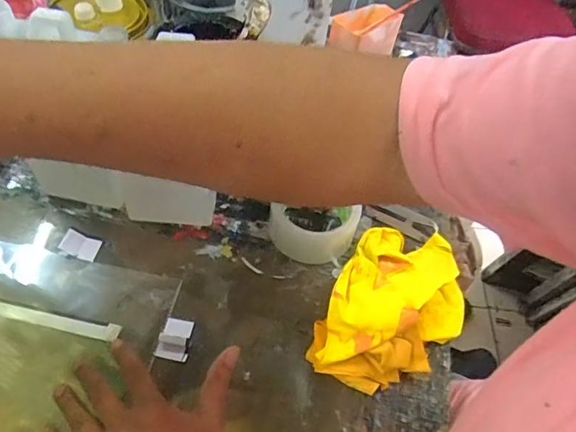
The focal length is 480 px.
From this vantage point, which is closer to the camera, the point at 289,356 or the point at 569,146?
the point at 569,146

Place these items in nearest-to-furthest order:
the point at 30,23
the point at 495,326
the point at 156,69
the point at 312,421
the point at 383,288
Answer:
the point at 156,69 → the point at 30,23 → the point at 312,421 → the point at 383,288 → the point at 495,326

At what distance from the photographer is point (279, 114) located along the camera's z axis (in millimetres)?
226

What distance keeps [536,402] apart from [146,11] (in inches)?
19.90

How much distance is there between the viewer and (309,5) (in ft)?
1.65

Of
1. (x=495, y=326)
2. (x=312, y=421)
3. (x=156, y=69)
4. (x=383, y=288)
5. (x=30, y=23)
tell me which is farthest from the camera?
(x=495, y=326)

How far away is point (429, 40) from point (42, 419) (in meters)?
0.75

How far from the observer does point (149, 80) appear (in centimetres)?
19.9

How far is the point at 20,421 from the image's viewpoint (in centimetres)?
40.8

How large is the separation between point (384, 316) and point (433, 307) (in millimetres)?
68

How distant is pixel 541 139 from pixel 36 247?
1.571ft

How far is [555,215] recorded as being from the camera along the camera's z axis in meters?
0.24

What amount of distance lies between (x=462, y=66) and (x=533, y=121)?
0.05m

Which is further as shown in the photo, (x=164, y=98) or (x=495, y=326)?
(x=495, y=326)

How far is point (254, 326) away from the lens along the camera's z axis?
1.582ft

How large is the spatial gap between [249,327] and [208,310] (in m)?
0.05

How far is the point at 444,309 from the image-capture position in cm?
48.9

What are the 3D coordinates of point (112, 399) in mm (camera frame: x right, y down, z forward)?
(-142, 148, 382)

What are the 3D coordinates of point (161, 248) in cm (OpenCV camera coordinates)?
(-13.9, 3.6, 52.0)

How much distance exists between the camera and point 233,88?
0.22 metres

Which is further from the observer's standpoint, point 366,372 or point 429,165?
point 366,372

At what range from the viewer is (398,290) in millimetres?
470

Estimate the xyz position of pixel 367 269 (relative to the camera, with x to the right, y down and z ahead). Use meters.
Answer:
(0.082, 0.055, 0.491)
